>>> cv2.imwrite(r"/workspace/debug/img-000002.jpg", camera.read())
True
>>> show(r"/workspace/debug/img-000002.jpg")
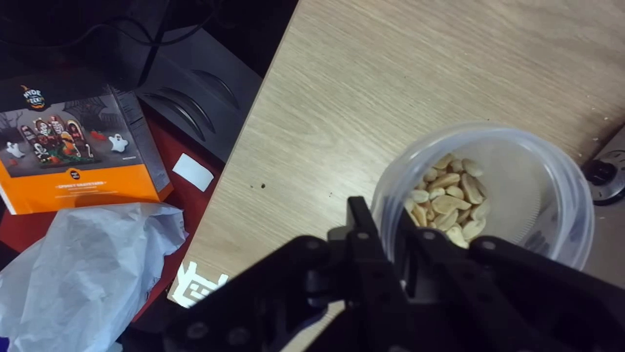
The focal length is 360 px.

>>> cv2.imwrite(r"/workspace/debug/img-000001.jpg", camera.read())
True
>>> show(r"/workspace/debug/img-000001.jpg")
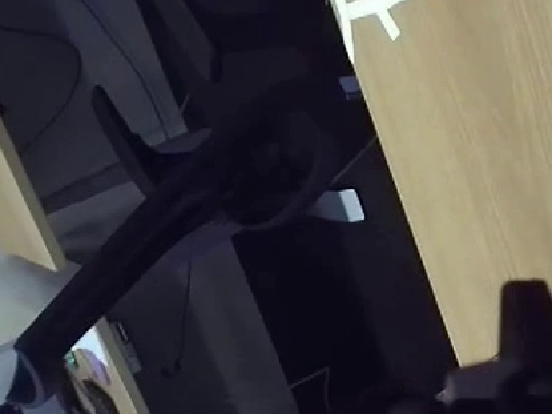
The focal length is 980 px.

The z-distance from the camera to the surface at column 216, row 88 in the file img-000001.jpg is 1638 mm.
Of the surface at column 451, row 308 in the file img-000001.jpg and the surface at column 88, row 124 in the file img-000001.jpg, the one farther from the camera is the surface at column 88, row 124 in the file img-000001.jpg.
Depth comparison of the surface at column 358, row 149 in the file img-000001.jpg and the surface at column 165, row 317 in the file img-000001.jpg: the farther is the surface at column 165, row 317 in the file img-000001.jpg.
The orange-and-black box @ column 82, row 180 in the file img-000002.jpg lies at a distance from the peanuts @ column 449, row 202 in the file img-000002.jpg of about 695 mm.
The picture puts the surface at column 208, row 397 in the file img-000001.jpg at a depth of 3677 mm.
